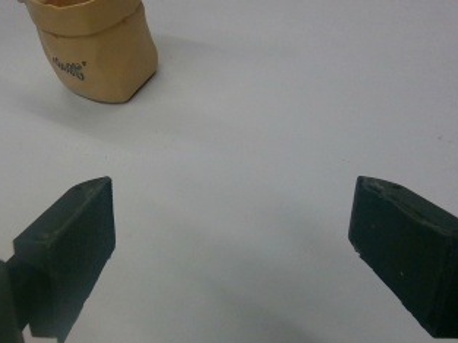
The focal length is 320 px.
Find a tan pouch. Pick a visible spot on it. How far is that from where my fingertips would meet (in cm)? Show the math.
Where the fingertips would meet: at (227, 193), depth ≈ 11.2 cm
Tan pouch: at (98, 47), depth ≈ 20.6 cm
Forward = object depth - fingertip depth = 20.6 - 11.2 = 9.4 cm
Right of the fingertips ≈ -7.6 cm
Down from the fingertips ≈ -8.9 cm
Distance = sqrt(forward^2 + right^2 + down^2) = sqrt(9.4^2 + (-7.6)^2 + (-8.9)^2) = 15.0 cm
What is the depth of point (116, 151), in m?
0.22
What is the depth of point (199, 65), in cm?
26.1
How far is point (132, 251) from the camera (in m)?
0.17
